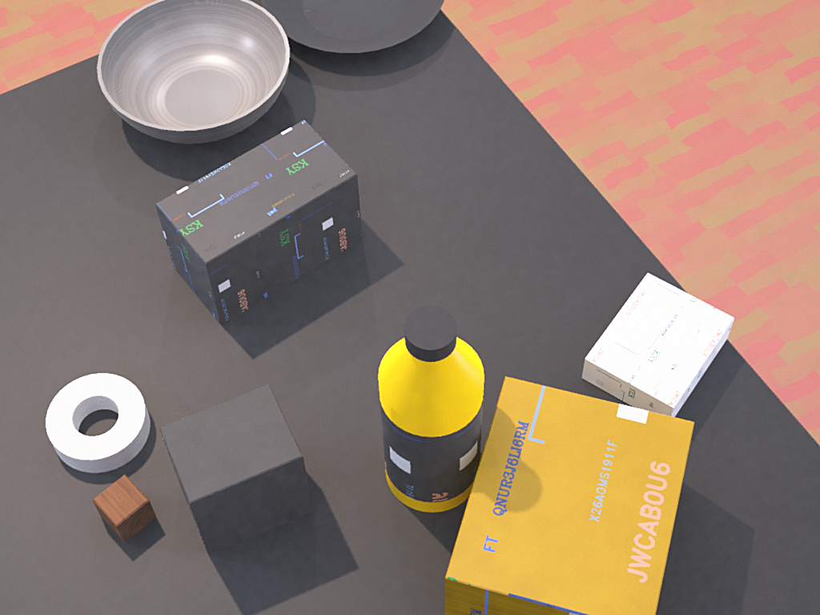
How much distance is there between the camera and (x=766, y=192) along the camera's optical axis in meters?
2.053

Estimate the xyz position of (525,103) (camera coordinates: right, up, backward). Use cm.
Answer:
(19.0, 33.5, -216.7)

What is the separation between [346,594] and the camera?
84.2 centimetres

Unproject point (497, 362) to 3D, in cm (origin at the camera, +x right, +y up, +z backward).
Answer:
(6.2, -3.9, -93.7)

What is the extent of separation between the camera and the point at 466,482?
0.856m

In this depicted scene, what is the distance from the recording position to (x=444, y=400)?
766mm

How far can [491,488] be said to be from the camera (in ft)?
2.610

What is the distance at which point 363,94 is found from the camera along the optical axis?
108.3 centimetres

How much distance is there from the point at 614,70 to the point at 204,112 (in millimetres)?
1266

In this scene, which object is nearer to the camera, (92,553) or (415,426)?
(415,426)

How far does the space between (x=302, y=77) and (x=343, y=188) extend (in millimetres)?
196

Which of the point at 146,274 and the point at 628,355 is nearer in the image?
the point at 628,355

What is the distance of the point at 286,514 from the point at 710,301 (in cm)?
121.0

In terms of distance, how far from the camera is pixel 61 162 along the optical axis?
104.9cm

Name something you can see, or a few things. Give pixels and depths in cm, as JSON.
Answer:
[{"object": "bowl", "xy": [194, 68], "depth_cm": 109.8}, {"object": "box", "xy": [262, 220], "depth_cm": 91.5}]

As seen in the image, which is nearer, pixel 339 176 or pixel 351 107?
pixel 339 176

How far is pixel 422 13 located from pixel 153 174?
0.877 ft

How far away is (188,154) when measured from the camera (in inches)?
41.37
